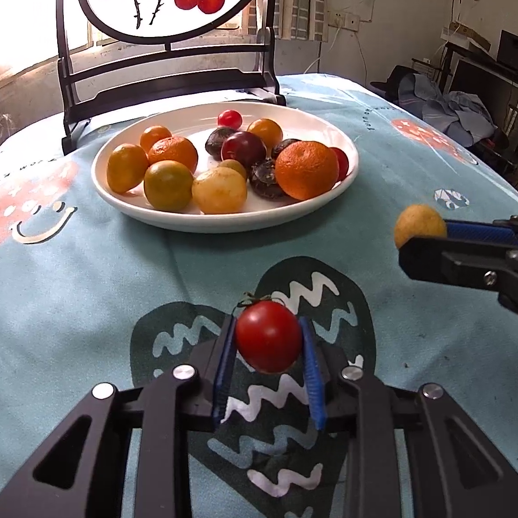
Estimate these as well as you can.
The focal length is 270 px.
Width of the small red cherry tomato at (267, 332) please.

Approximately 2.9 centimeters.

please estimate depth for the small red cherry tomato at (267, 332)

Approximately 10.1 centimeters.

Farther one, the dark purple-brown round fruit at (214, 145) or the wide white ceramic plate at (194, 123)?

The wide white ceramic plate.

